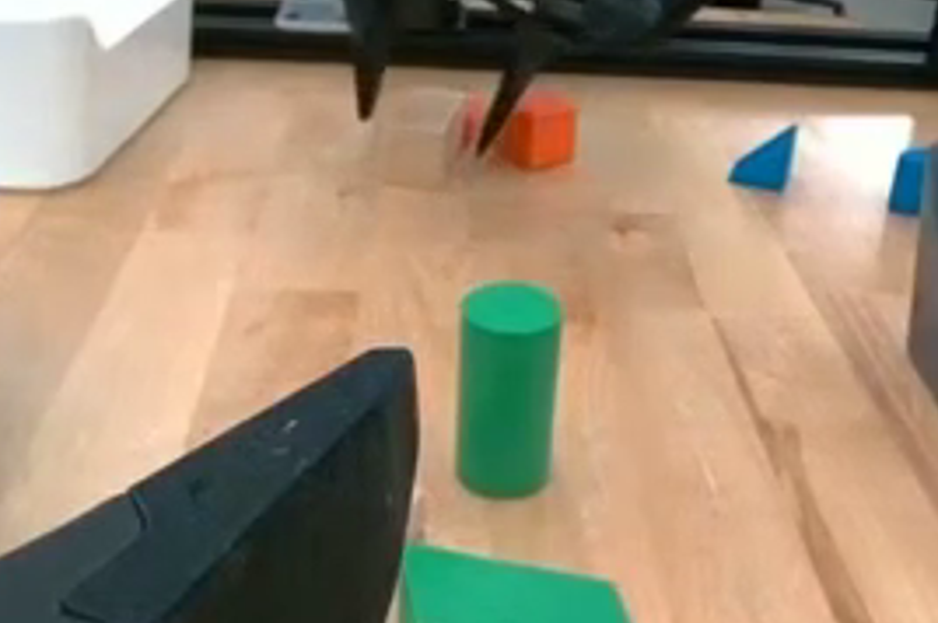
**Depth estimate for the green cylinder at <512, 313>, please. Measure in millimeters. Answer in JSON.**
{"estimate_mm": 329}

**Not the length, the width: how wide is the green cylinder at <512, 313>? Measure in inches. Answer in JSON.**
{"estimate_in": 1.1}

